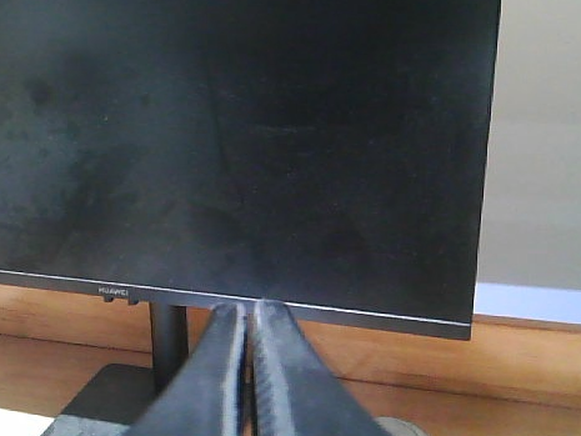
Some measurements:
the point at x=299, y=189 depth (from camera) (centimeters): 44.9
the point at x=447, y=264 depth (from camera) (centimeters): 45.0
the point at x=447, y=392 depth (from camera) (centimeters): 64.8
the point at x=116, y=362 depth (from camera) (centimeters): 68.5
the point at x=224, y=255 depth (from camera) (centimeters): 48.2
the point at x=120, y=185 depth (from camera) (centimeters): 47.7
